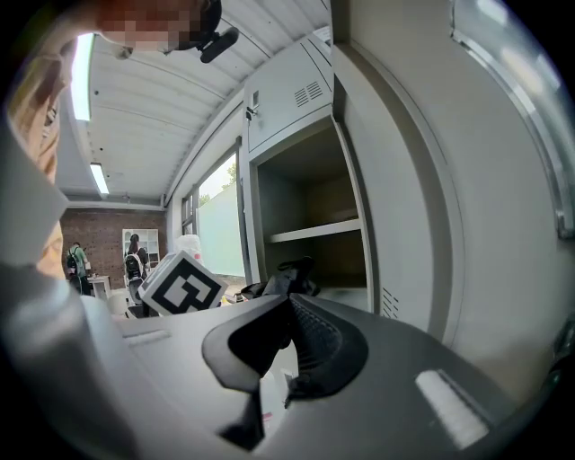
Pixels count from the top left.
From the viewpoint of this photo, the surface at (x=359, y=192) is 18.9 centimetres away.
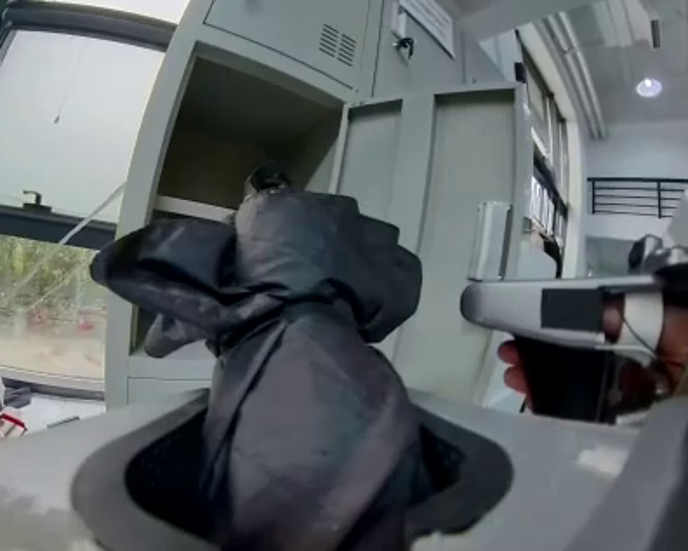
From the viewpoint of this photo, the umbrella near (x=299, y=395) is 7.5 centimetres away.
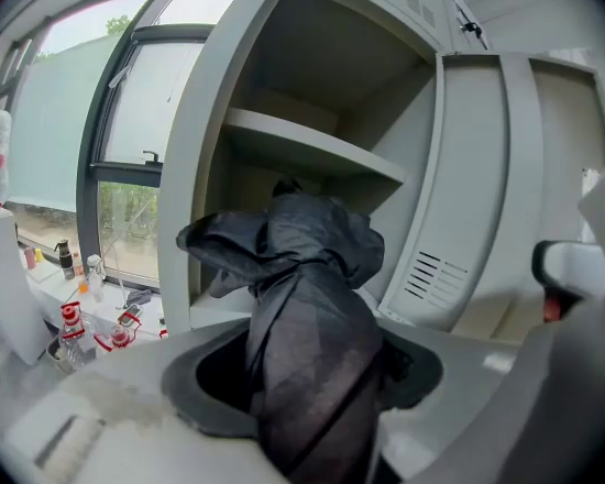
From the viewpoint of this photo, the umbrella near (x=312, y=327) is 7.3 centimetres away.
